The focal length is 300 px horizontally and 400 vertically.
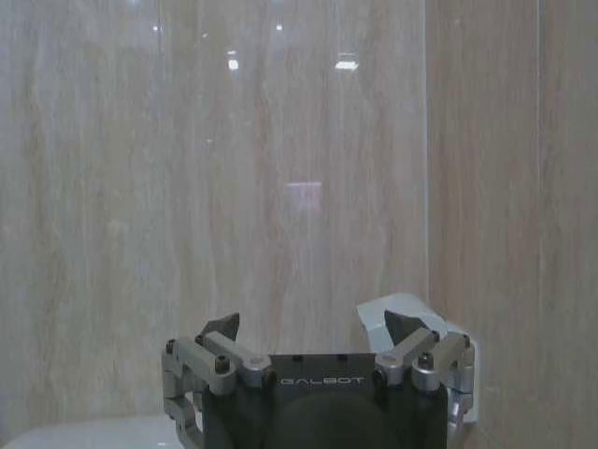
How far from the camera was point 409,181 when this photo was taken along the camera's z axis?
0.53 meters

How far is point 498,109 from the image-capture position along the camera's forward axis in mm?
382

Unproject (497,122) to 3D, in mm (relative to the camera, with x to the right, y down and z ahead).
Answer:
(251, -102, 385)

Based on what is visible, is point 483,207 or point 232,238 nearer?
point 483,207

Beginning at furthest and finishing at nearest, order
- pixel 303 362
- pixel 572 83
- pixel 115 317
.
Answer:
1. pixel 115 317
2. pixel 572 83
3. pixel 303 362

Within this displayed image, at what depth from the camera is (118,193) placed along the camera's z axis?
52.8 centimetres

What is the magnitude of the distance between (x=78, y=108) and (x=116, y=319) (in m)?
0.28

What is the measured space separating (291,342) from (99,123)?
44.4 cm

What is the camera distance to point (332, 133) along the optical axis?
0.54 meters

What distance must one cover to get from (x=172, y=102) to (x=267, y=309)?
12.63 inches

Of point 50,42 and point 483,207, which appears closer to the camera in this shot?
point 483,207

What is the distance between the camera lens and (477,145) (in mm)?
428

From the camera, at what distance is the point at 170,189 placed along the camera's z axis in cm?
53.0

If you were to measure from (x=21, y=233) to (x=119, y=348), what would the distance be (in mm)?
227

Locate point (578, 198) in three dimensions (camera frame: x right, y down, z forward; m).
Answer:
(0.258, -0.021, 0.279)

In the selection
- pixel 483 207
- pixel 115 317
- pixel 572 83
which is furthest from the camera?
pixel 115 317

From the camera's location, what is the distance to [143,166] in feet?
1.74

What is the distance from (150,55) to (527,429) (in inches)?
27.38

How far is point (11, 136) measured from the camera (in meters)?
0.52

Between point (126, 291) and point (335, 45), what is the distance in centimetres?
49.4

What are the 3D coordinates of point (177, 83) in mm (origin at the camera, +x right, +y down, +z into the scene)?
(-220, -192, 533)

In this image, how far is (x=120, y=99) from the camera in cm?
52.9

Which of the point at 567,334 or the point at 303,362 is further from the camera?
the point at 567,334
